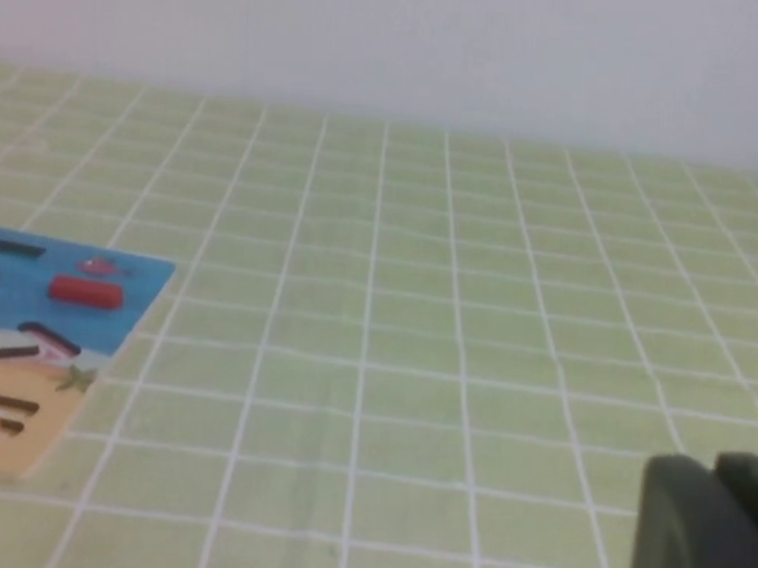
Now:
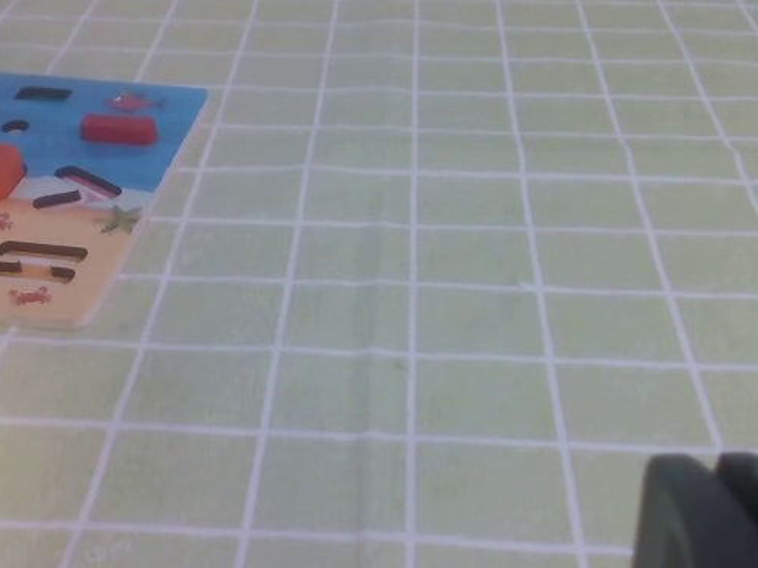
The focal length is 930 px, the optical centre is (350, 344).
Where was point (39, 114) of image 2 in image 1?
[10, 268]
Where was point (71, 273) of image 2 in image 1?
[20, 427]
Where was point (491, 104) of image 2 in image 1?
[439, 308]
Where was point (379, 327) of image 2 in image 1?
[315, 511]
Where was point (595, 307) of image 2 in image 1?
[521, 513]
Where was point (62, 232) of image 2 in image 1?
[17, 384]
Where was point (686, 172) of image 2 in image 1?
[611, 392]
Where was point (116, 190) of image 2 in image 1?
[76, 350]
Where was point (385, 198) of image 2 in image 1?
[333, 384]
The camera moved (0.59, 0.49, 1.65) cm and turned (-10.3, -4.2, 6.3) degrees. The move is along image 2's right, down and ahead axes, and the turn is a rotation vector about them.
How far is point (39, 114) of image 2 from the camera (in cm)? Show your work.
In image 1: (10, 268)
Lens distortion: small
Without the rotation = (10, 268) rotated by (10.3, 4.2, -6.3) degrees = (62, 134)
Shift in x = 62 − 39 = 23 px
Pixels from centre = 62 − 350 = -288 px
Depth = (focal length × move right − pixels from centre × move ahead) ÷ shift = (930 × 0.59 − (-288) × 1.65) ÷ 23 = (548.7 − (-475.2)) ÷ 23 = 1023.9 ÷ 23 = 44.5 cm
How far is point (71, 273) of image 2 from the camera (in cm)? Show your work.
In image 1: (20, 427)
Lens distortion: small
Without the rotation = (20, 427) rotated by (10.3, 4.2, -6.3) degrees = (98, 291)
Shift in x = 98 − 71 = 27 px
Pixels from centre = 98 − 350 = -252 px
Depth = (focal length × move right − pixels from centre × move ahead) ÷ shift = (930 × 0.59 − (-252) × 1.65) ÷ 27 = (548.7 − (-415.8)) ÷ 27 = 964.5 ÷ 27 = 35.7 cm
